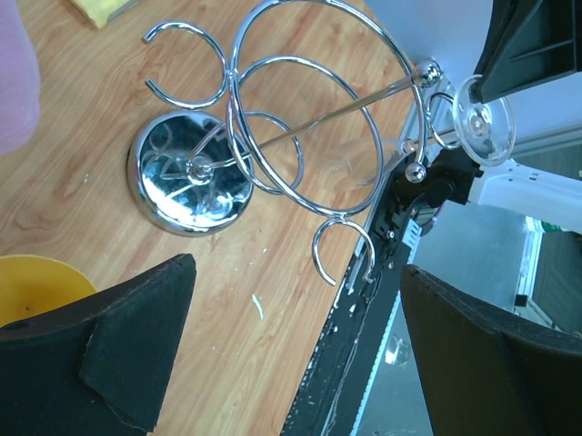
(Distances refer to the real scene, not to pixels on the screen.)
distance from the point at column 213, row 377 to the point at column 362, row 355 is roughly 24.1cm
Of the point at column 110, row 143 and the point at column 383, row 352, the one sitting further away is the point at column 383, row 352.
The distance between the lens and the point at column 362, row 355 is 54.7cm.
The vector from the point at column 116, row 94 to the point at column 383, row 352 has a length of 52.1cm.
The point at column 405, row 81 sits 18.6cm from the camera.
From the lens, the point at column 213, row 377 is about 41.3cm away.
